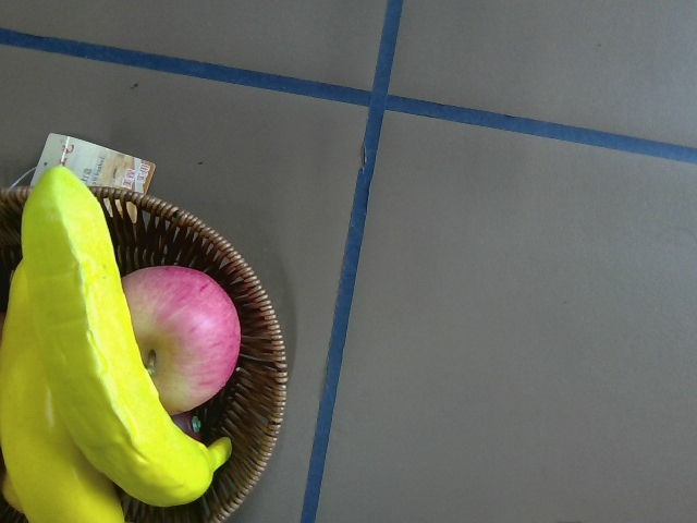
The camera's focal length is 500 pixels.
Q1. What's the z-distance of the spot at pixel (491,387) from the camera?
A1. Around 0.348 meters

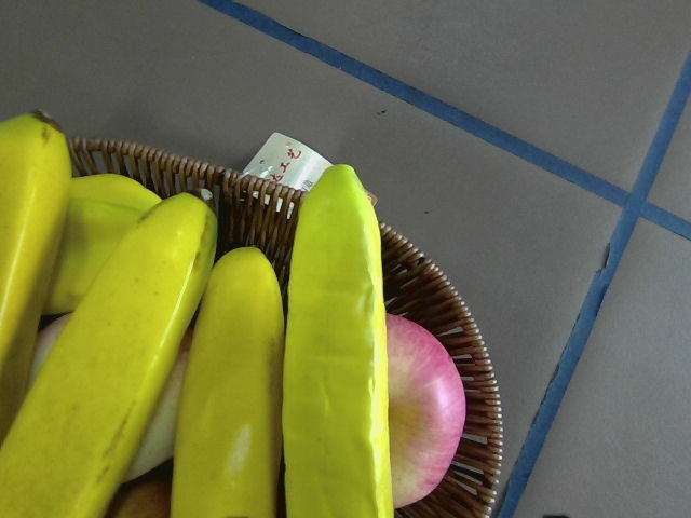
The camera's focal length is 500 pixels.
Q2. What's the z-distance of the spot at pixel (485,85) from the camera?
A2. Around 0.296 meters

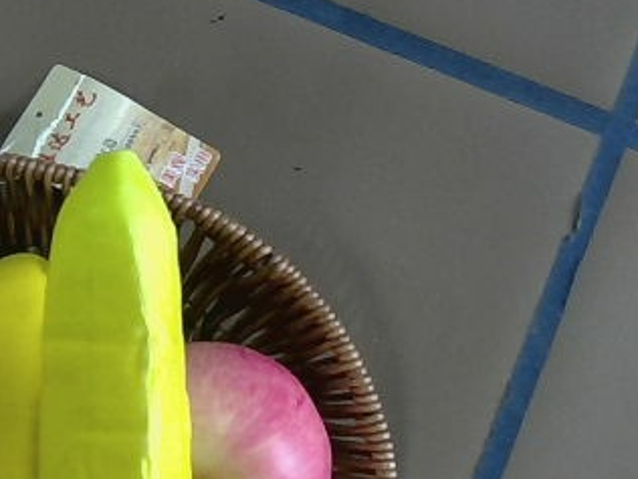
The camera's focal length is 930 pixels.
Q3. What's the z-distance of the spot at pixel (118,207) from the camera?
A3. Around 0.243 meters

